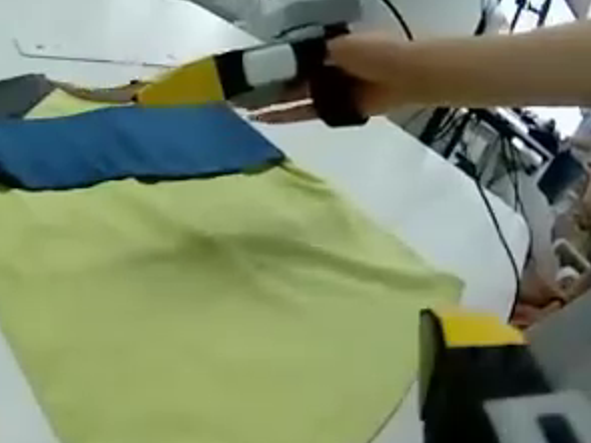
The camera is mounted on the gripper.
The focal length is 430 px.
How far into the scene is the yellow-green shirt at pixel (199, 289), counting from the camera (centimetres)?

26.3 centimetres.

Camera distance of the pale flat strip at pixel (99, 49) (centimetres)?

Roughly 52.4 centimetres from the viewpoint.

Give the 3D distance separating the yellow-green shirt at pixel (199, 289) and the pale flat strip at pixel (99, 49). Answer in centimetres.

44.8 centimetres or so.

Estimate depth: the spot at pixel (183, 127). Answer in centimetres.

Depth: 42.3 centimetres.

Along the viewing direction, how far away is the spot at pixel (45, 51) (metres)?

Estimated at 0.439 metres.

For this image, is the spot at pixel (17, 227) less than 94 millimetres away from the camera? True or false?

false

